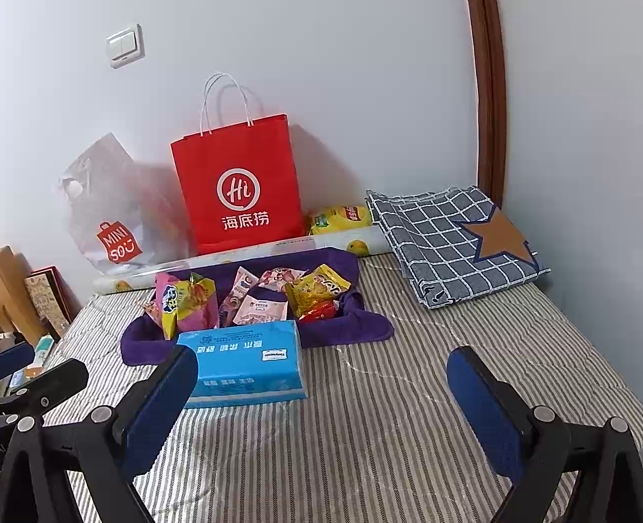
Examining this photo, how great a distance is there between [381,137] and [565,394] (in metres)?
0.595

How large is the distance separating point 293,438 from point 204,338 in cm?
15.6

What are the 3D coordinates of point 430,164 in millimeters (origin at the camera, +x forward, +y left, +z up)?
(678, -257, 228)

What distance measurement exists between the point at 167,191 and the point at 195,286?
0.360 m

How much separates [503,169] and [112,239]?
89.1cm

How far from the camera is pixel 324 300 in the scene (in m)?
0.419

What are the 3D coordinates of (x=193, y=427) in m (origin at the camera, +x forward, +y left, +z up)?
(0.293, 0.145, -0.187)

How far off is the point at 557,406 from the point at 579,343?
0.122m

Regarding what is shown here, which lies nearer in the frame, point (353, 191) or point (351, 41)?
point (351, 41)

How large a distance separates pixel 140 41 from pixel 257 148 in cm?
39.5

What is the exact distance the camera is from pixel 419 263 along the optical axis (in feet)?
1.510

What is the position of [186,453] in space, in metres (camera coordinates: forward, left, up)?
(0.264, 0.144, -0.206)

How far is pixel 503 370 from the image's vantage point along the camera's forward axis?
0.311 m

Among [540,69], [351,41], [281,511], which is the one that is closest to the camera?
[281,511]

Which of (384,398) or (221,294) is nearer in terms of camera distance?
(384,398)

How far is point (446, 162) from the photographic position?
67.8 centimetres

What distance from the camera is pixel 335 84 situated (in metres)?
0.571

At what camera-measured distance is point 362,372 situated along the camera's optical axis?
0.351 m

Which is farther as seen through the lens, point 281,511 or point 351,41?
point 351,41

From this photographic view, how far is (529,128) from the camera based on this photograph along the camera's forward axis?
0.497m

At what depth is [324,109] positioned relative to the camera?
1.958ft

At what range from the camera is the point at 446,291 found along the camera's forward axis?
1.388 ft

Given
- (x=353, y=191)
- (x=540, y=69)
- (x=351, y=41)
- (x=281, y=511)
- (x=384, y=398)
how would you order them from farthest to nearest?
(x=353, y=191), (x=351, y=41), (x=540, y=69), (x=384, y=398), (x=281, y=511)
